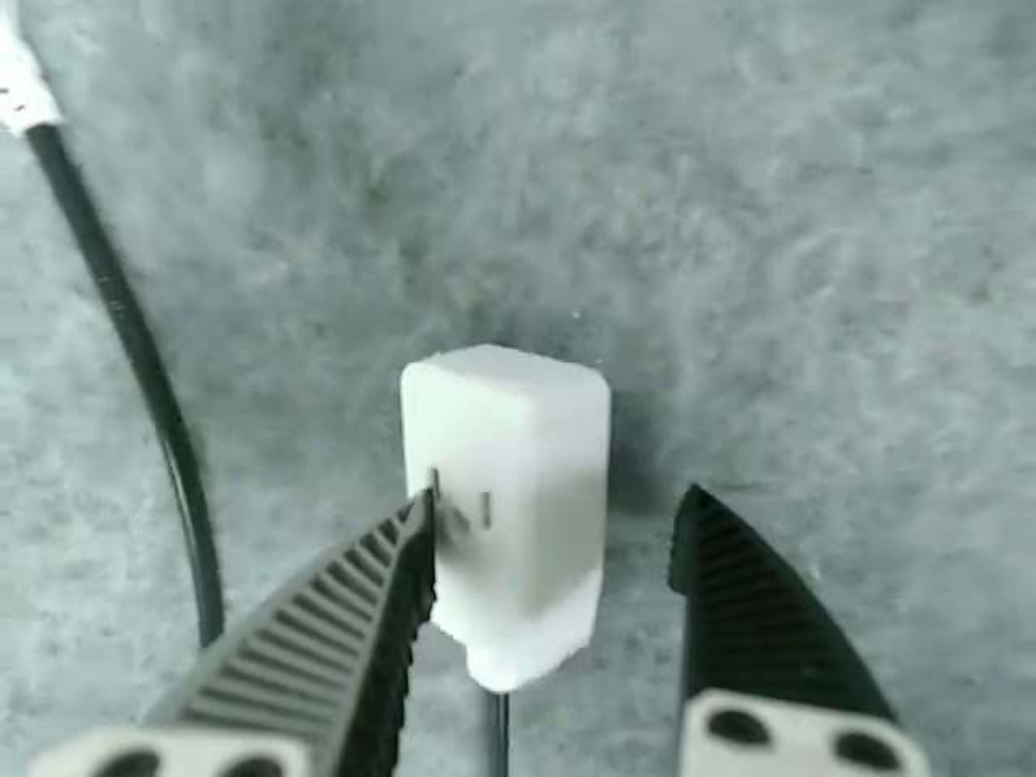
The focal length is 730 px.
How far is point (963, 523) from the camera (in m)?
0.12
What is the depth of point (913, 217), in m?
0.11
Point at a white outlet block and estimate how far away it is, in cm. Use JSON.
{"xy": [504, 502], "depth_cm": 10.6}
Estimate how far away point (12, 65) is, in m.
0.13
